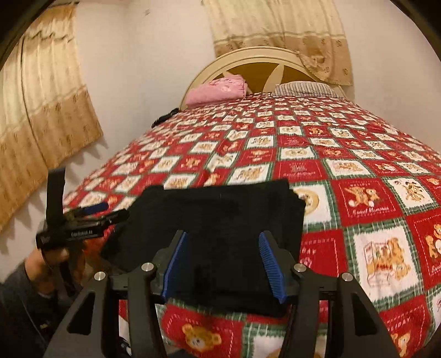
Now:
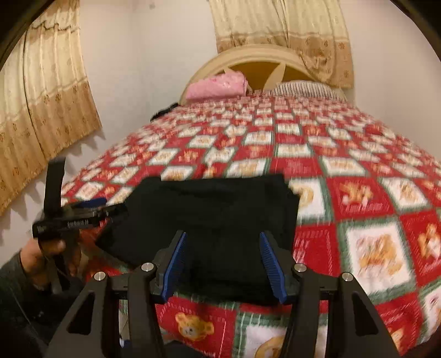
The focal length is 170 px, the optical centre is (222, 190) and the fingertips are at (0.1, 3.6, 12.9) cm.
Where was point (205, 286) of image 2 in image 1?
[211, 296]
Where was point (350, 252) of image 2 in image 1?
[357, 258]
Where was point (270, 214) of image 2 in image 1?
[274, 219]
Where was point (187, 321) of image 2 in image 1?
[194, 333]
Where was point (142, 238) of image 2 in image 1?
[146, 249]
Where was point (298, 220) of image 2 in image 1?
[304, 226]
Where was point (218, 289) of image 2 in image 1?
[224, 300]
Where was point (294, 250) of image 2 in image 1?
[300, 258]
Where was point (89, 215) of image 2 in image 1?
[92, 224]
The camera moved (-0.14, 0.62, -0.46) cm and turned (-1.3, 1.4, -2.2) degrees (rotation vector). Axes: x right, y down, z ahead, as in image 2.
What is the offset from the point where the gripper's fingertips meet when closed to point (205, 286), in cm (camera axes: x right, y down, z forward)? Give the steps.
Match in image 1: (211, 296)
Lens distortion: too large to triangulate
Depth by eye ≈ 14.1 cm
Right of the camera ≈ -1.6 cm
Down from the camera ≈ 9.1 cm
From the fingertips = (right, down, depth) - fingertips = (-1.6, 9.1, 14.1) - (0.1, 3.6, 12.9) = (-1.7, 5.5, 1.2) cm
Between the fingers? no
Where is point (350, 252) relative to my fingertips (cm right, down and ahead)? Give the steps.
Match in image 1: (357, 258)
Lens distortion: too large to triangulate
Depth by eye ≈ 11.9 cm
Right of the camera ≈ 12.2 cm
Down from the camera ≈ 6.0 cm
From the fingertips = (right, down, depth) - fingertips = (12.2, 6.0, 11.9) - (0.1, 3.6, 12.9) = (12.1, 2.4, -1.0) cm
Between the fingers? no
